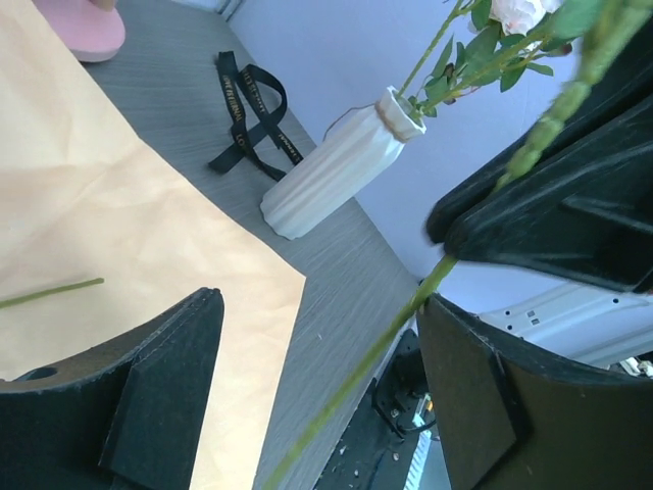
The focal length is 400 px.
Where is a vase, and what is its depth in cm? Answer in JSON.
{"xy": [365, 145], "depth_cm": 47.4}
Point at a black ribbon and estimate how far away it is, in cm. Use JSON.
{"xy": [232, 79], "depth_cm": 69.6}
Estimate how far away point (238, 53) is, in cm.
78.7
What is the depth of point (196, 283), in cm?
42.2
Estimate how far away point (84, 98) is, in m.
0.395
